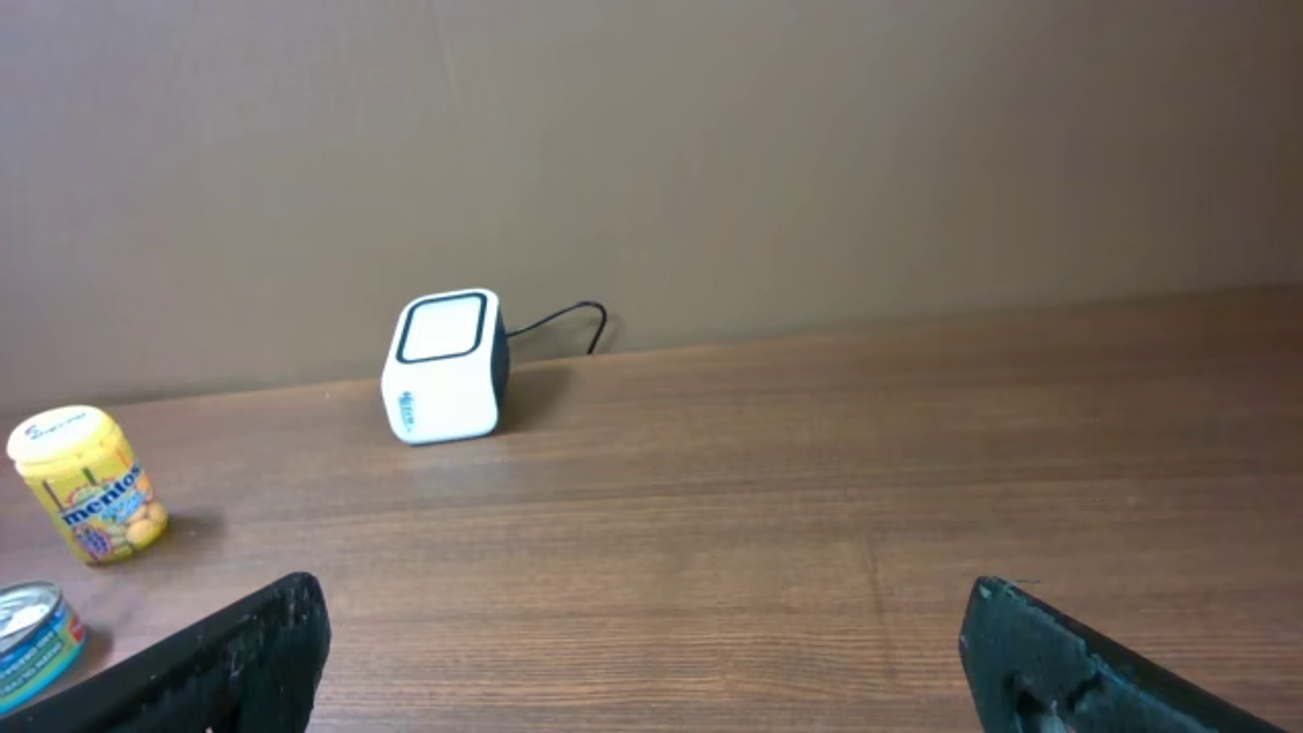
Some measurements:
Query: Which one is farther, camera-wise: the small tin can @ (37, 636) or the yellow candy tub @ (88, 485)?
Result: the yellow candy tub
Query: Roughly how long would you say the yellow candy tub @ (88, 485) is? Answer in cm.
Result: 10.9 centimeters
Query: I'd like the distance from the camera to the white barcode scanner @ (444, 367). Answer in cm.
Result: 51.6 centimeters
